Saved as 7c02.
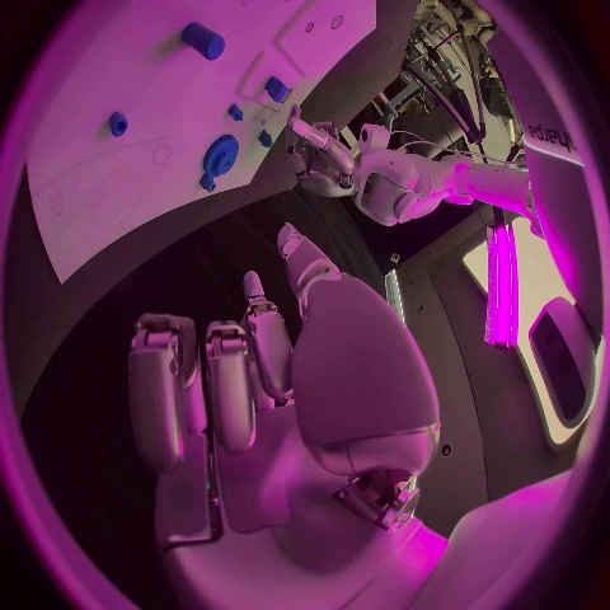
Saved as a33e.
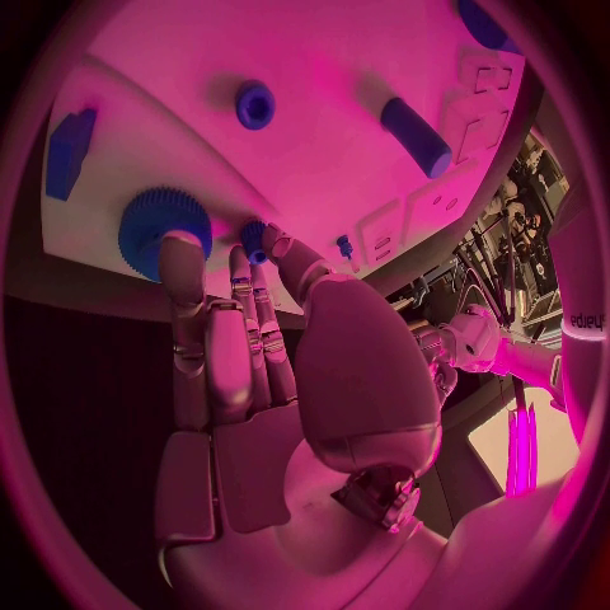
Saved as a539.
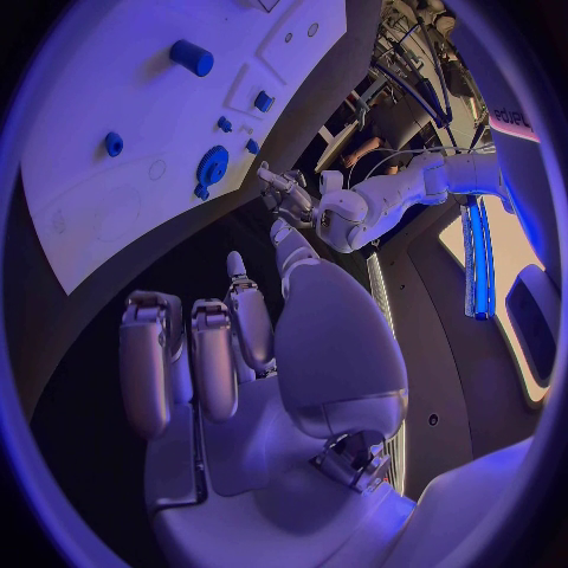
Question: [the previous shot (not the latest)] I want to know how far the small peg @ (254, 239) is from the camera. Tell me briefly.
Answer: Roughly 11.4cm from the viewpoint.

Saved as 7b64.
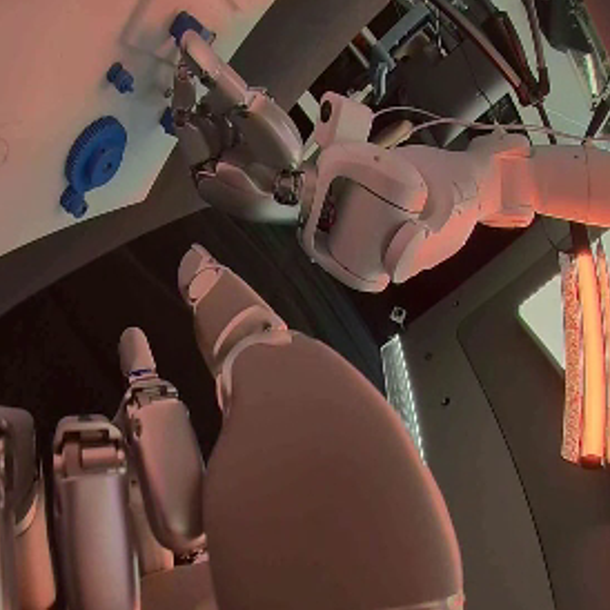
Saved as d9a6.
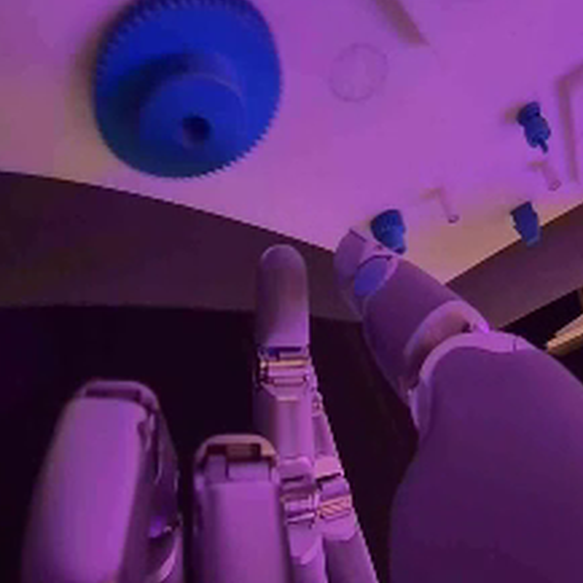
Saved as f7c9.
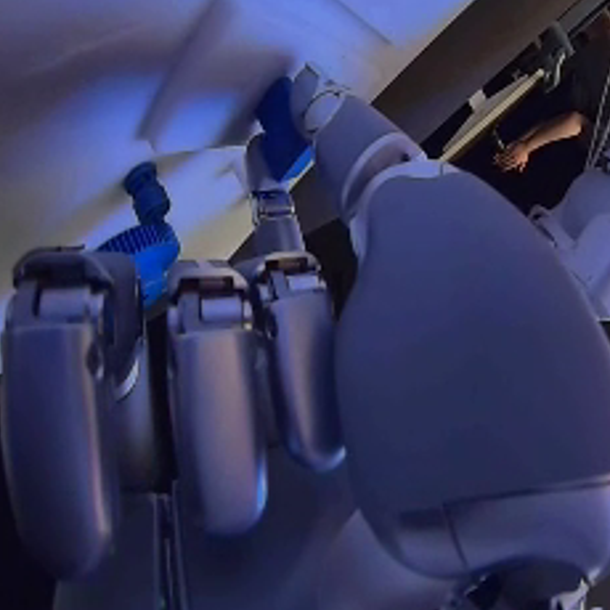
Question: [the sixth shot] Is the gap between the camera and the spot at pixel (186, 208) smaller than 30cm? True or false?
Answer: true

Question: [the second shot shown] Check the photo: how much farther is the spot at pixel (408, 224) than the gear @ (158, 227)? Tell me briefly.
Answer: About 11.8cm further away.

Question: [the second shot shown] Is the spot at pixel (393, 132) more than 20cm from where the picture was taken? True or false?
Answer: false

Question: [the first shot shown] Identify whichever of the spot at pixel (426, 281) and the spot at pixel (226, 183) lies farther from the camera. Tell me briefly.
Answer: The spot at pixel (426, 281), by depth.

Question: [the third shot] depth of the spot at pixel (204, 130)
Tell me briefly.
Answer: Somewhere near 15.6cm.

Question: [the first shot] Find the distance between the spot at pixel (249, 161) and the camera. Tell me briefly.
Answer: Maybe 29.4cm.

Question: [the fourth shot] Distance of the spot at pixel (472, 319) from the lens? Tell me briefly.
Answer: Close to 239.2cm.

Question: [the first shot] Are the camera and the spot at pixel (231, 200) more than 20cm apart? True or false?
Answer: true

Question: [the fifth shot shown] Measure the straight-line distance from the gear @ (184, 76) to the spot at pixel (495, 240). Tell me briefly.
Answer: Around 28.9cm.

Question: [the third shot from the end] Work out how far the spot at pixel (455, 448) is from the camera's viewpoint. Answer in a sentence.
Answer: That's 168.4cm.

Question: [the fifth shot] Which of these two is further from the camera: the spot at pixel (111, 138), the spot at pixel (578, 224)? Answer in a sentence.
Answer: The more distant is the spot at pixel (578, 224).

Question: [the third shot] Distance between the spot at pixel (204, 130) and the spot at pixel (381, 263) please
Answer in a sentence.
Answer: It's about 274.9cm.

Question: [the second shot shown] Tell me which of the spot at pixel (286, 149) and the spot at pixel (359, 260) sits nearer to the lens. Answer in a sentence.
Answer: It's the spot at pixel (286, 149).

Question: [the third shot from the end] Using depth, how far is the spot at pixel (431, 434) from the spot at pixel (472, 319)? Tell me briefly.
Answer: About 95.8cm, straight-line.

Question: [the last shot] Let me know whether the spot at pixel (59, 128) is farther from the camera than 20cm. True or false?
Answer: false

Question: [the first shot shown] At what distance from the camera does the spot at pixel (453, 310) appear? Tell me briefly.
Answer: Maybe 137.7cm.

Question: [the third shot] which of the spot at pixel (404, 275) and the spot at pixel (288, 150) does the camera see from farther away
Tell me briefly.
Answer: Looks like the spot at pixel (404, 275).

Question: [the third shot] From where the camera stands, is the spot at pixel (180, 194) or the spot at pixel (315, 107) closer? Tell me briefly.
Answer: The spot at pixel (180, 194), by the look of it.

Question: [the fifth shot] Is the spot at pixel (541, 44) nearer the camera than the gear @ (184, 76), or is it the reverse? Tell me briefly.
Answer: The gear @ (184, 76), by the look of it.

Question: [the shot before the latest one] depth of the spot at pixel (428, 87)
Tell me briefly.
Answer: Estimated at 14.8cm.

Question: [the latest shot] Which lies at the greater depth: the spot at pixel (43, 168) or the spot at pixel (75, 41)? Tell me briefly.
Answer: The spot at pixel (43, 168), I'd say.

